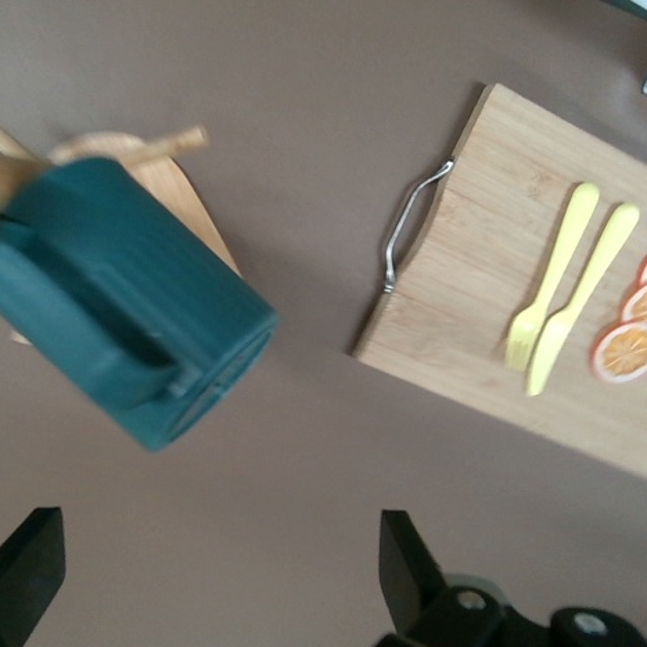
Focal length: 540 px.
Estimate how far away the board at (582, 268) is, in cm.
44.3
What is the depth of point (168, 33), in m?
0.389
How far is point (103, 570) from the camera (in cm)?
50.1
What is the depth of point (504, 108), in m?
0.410
